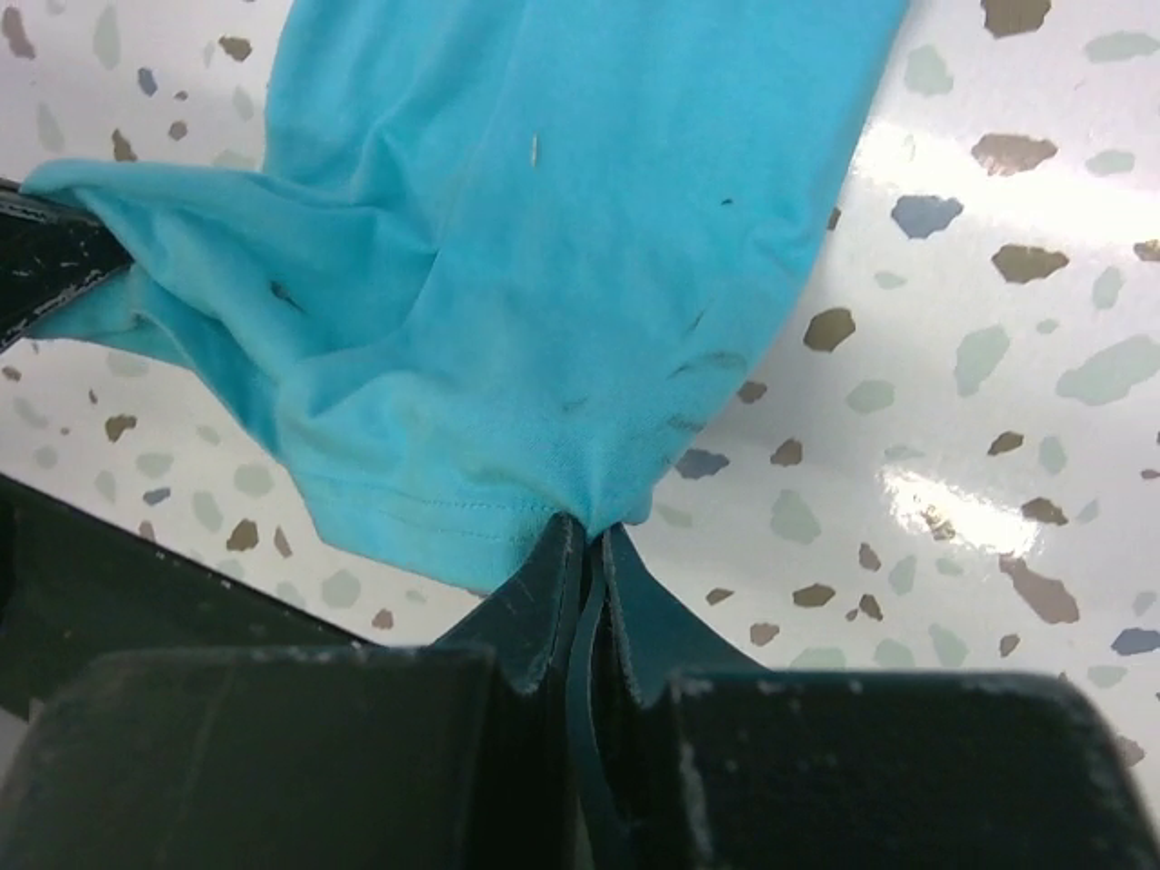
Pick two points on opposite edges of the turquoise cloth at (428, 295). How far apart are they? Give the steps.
Actual span ≈ 19.6 cm
Endpoints: (91, 295), (796, 295)
Span in pixels = 796 - 91 = 705 px
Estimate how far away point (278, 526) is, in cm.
29.9
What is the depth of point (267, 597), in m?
0.310
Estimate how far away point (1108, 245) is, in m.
0.197
